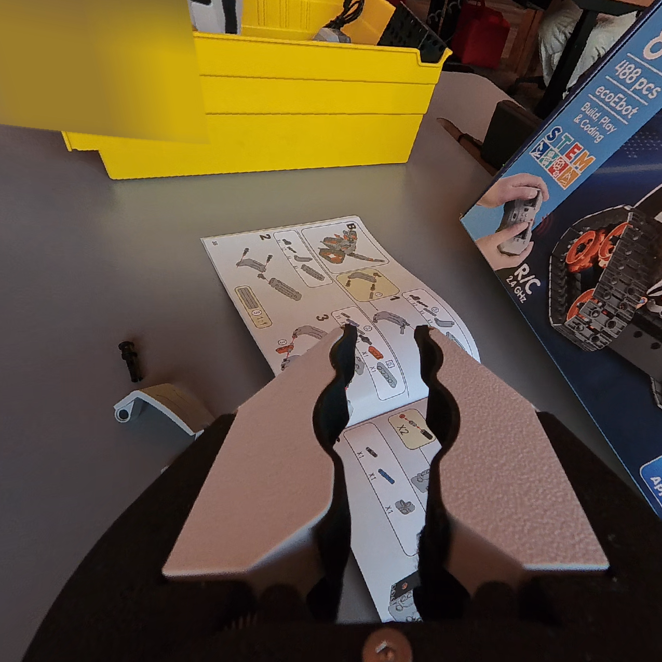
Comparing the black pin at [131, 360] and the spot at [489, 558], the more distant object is the black pin at [131, 360].
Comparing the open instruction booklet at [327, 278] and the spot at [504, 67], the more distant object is the spot at [504, 67].
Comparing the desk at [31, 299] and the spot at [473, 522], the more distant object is the desk at [31, 299].
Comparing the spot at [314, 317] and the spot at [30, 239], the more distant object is the spot at [30, 239].
